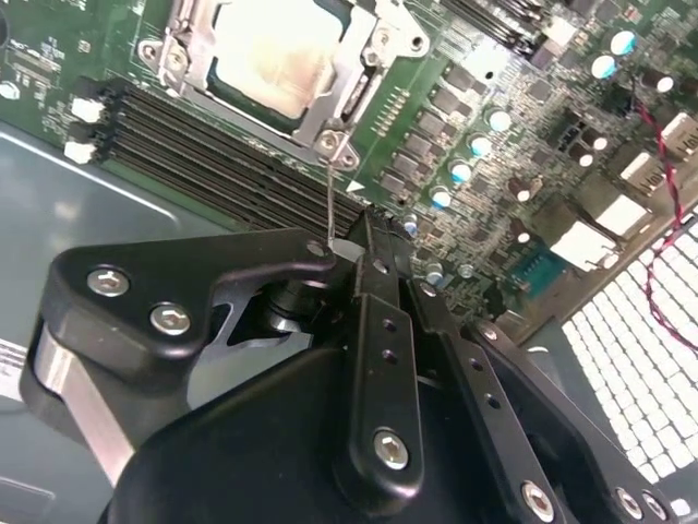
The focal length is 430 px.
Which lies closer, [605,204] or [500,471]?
[500,471]

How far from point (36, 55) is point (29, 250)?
88mm

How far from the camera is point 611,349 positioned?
166 millimetres

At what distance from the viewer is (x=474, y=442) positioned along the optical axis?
0.240 ft

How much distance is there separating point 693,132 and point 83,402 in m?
0.215

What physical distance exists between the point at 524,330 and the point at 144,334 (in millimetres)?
190

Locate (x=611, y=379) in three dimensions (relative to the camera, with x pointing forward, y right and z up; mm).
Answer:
(161, 99, -45)

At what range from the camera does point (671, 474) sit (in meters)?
0.130

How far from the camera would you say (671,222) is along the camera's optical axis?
0.544 feet

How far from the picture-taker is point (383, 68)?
0.171 metres

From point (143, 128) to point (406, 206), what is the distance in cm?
12.5

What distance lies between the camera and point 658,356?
14.8 centimetres

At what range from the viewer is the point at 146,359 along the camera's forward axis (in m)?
0.064

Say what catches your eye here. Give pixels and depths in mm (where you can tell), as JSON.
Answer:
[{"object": "thin wire lever", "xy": [329, 197]}, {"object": "cover", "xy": [180, 49], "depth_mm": 170}, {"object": "cpu", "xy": [278, 49], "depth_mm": 167}]

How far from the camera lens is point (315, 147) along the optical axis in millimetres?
190

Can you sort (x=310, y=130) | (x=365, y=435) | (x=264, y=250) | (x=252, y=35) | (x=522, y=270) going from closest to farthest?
(x=365, y=435) → (x=264, y=250) → (x=252, y=35) → (x=310, y=130) → (x=522, y=270)

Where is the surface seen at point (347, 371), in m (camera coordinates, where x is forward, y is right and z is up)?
(0.079, 0.000, -0.020)

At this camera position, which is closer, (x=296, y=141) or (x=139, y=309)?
(x=139, y=309)
